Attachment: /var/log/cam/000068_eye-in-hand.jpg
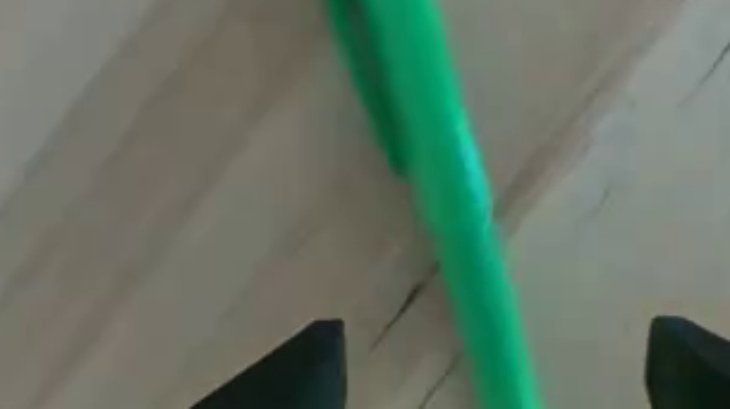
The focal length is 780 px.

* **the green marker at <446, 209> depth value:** 12.6 cm
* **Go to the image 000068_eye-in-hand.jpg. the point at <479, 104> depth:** 13.3 cm
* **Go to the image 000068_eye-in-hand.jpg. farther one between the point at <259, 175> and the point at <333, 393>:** the point at <259, 175>
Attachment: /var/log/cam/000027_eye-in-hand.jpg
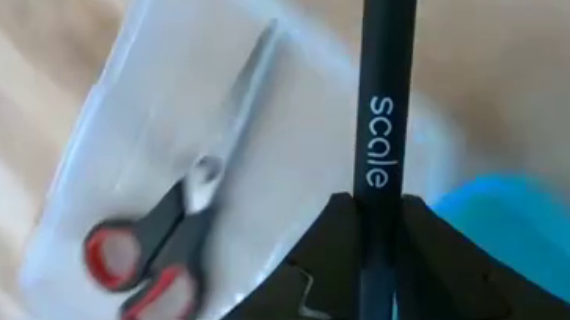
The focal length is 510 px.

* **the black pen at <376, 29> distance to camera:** 8.6 cm
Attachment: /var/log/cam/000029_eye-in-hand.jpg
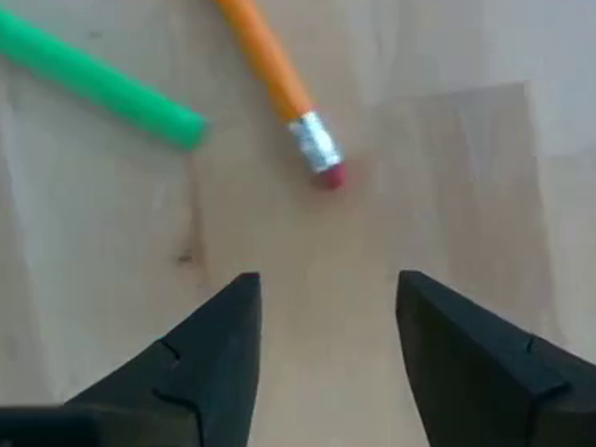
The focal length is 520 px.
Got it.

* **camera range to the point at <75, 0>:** 12.8 cm
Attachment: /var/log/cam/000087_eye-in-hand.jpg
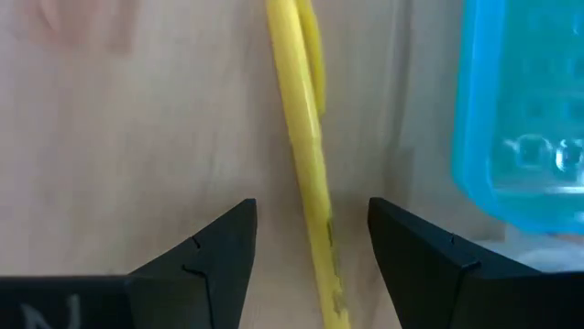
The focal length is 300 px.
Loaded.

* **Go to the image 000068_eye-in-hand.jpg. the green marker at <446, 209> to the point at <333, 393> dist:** 4.3 cm
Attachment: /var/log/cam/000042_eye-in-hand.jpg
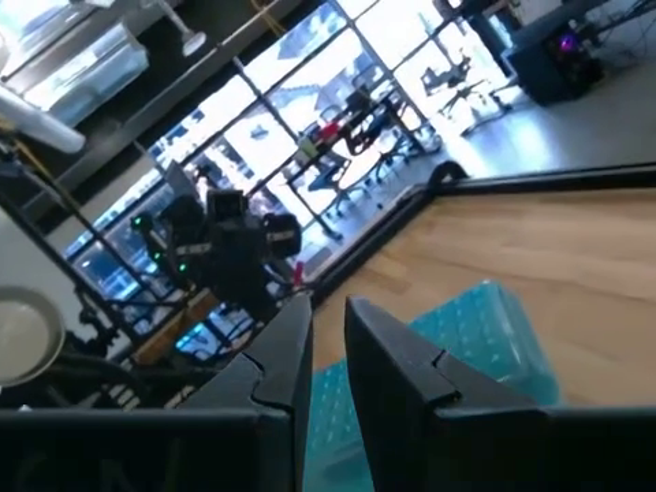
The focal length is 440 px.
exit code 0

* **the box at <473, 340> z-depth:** 34.8 cm
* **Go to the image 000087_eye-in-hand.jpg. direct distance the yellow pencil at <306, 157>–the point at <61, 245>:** 9.1 cm
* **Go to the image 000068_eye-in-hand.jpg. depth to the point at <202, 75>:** 13.4 cm
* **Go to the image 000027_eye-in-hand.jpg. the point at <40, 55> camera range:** 28.9 cm
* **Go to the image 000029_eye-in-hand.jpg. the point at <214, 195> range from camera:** 13.3 cm
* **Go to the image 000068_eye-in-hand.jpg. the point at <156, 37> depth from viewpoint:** 13.4 cm
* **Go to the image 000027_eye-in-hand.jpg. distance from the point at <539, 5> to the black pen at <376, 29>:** 12.7 cm
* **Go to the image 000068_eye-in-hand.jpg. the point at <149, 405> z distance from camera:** 13.1 cm
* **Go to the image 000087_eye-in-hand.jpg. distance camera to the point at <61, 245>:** 10.3 cm
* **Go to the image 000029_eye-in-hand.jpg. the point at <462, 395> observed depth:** 7.9 cm
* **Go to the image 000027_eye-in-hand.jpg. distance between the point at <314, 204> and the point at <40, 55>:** 17.4 cm
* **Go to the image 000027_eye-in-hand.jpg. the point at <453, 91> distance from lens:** 20.3 cm
